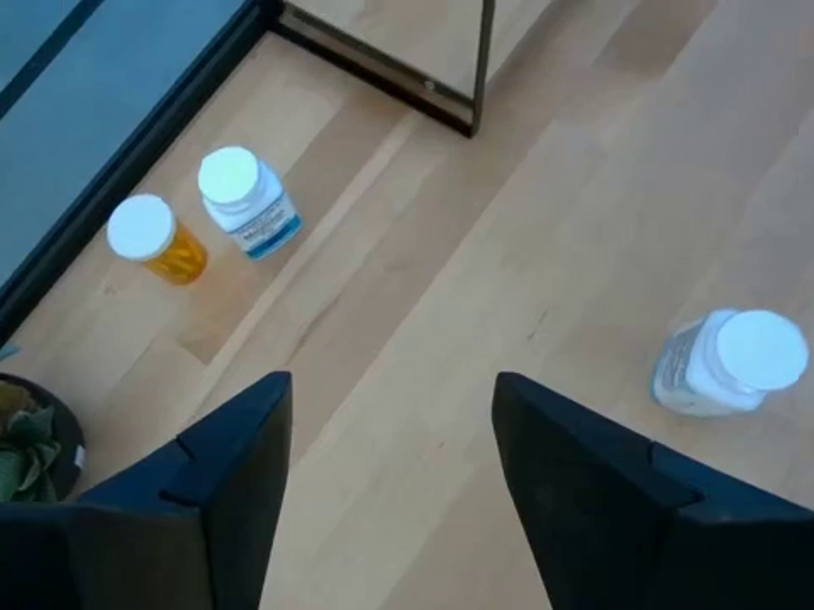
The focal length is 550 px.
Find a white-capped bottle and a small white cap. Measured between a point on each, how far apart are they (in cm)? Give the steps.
White-capped bottle: pixel (245, 197), depth ≈ 33.1 cm
Small white cap: pixel (143, 219), depth ≈ 35.5 cm
Difference in the image plane ≈ 7.1 cm
Depth difference = 35.5 − 33.1 = 2.4 cm
Total distance = √(difference in the image plane² + depth difference²) = √(7.1² + 2.4²) = 7.5 cm
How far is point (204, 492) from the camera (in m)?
0.063
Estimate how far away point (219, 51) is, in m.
0.444
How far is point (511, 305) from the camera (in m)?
0.369
